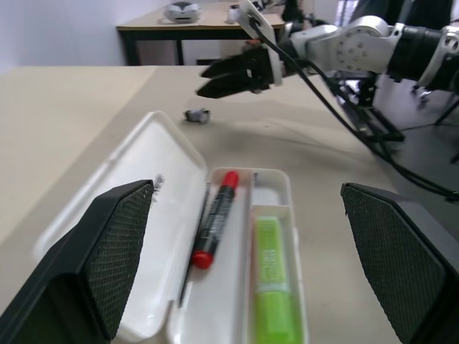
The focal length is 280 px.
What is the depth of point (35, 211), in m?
0.296
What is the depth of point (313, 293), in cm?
20.8
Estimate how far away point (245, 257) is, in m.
0.233
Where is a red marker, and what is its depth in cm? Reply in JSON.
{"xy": [209, 236], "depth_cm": 23.4}
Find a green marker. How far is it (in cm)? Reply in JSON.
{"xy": [277, 324], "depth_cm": 18.3}
